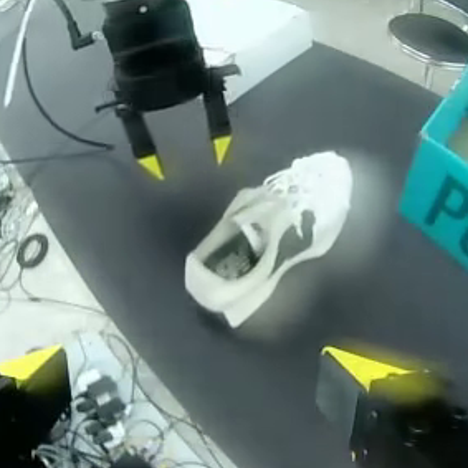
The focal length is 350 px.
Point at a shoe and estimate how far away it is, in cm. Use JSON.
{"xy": [281, 224], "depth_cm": 40.8}
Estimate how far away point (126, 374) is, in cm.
109.3
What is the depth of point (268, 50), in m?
0.619
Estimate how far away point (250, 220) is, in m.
0.398
